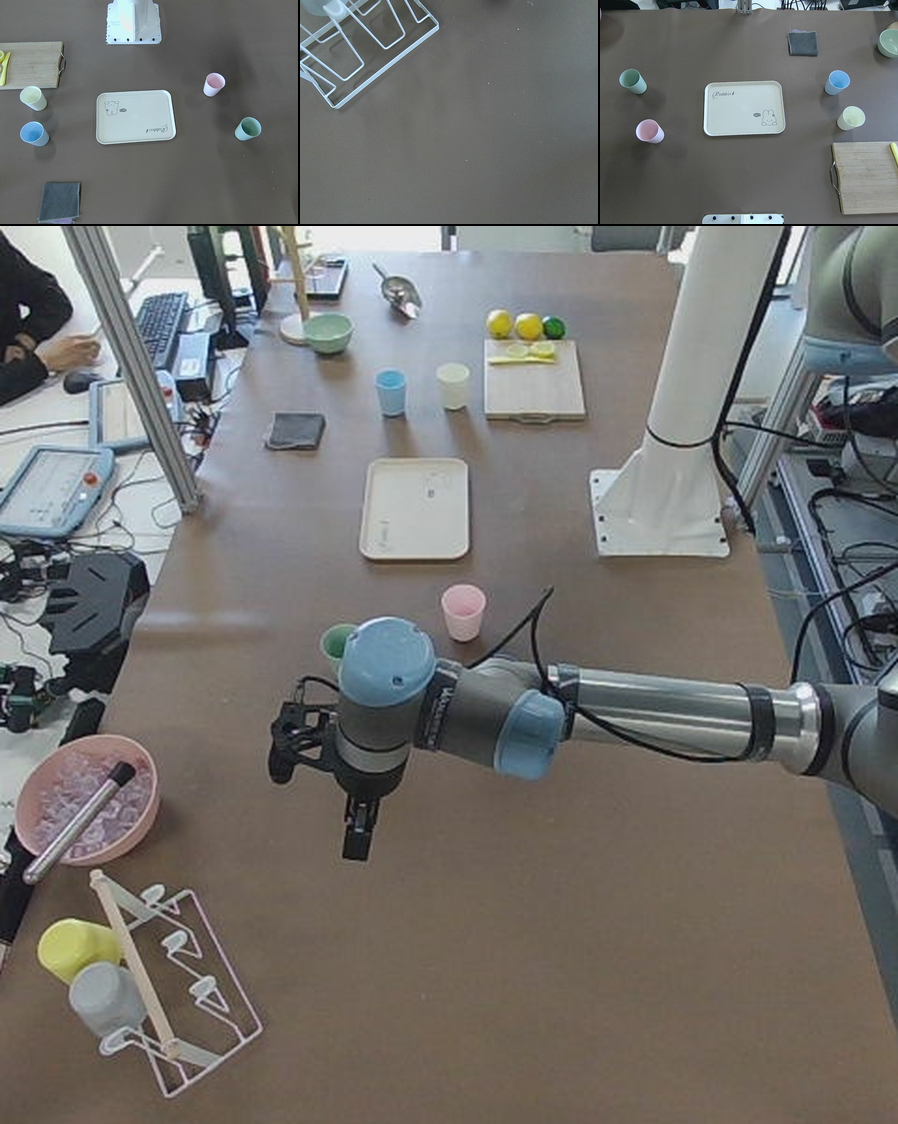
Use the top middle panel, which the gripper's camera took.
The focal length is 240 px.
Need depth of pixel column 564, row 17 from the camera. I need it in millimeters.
Approximately 423 millimeters
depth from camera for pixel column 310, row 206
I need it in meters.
Approximately 0.380 meters
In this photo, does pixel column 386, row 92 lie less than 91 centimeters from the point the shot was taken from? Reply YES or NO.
YES
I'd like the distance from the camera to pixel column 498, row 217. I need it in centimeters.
Approximately 37.2 centimeters
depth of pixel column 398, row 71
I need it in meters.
Approximately 0.413 meters
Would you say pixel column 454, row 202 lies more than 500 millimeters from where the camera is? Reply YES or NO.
NO
